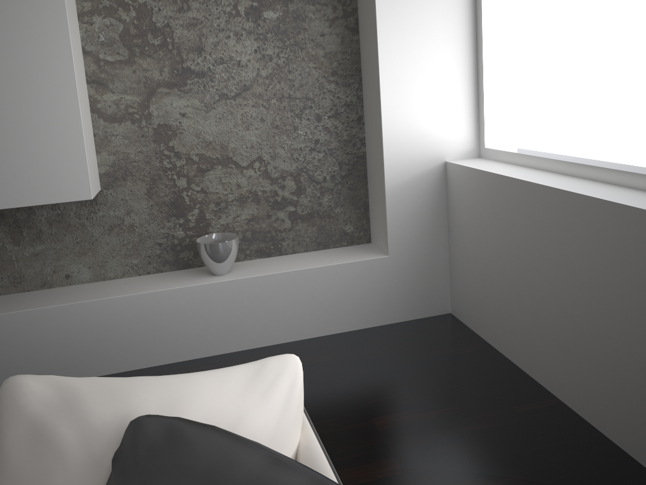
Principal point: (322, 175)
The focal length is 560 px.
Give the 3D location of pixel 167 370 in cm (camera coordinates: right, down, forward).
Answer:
(-76, 95, 272)

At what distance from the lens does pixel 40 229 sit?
281 centimetres

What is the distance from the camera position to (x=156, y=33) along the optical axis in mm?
2824

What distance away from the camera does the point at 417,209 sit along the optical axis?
3.01 meters

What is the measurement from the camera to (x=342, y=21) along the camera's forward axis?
306cm

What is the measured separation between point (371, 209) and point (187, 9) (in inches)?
58.2

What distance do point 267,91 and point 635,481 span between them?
2.29 metres

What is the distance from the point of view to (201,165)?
2970mm

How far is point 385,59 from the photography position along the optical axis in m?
2.85

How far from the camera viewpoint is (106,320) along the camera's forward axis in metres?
2.68

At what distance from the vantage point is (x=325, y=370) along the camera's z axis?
261 centimetres

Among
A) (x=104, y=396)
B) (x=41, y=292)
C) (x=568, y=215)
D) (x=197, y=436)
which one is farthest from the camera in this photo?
(x=41, y=292)

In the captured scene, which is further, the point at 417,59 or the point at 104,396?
the point at 417,59

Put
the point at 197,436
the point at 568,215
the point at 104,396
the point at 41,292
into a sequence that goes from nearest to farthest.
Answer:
1. the point at 197,436
2. the point at 104,396
3. the point at 568,215
4. the point at 41,292

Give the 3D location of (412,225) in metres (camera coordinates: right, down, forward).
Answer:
(0.49, 0.27, 3.02)

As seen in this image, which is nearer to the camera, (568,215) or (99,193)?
(568,215)

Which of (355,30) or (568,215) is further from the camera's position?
(355,30)

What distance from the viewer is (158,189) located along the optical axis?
9.61 feet

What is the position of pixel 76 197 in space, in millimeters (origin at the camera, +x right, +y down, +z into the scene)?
(-1140, 100, 2571)

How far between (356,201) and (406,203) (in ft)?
1.13

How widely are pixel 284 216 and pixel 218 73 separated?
2.82ft

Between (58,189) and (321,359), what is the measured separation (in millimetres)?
1477

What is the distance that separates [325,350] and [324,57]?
1.55m
